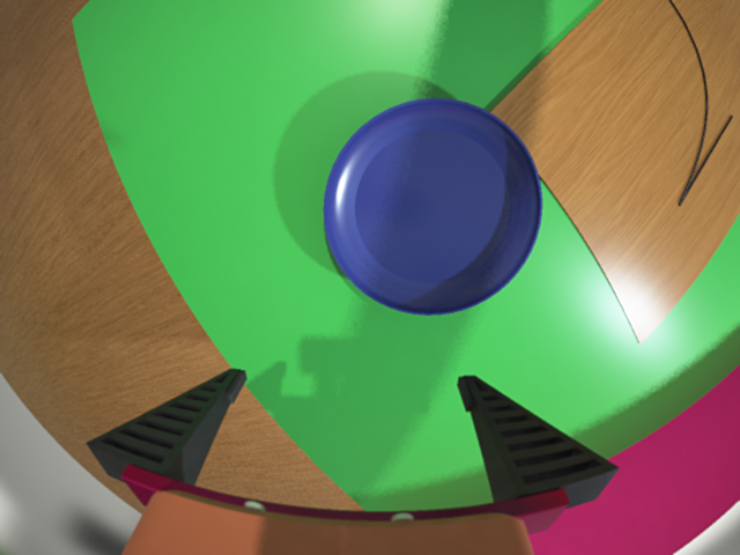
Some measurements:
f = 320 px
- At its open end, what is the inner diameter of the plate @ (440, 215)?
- roughly 5.9 inches
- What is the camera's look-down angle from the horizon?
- roughly 65 deg
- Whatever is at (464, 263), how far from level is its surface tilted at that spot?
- roughly 0 deg
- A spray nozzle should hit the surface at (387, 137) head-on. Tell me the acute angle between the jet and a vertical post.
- roughly 22 deg
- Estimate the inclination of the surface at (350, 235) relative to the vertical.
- roughly 66 deg
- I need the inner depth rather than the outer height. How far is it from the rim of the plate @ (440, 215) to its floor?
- roughly 0.6 inches
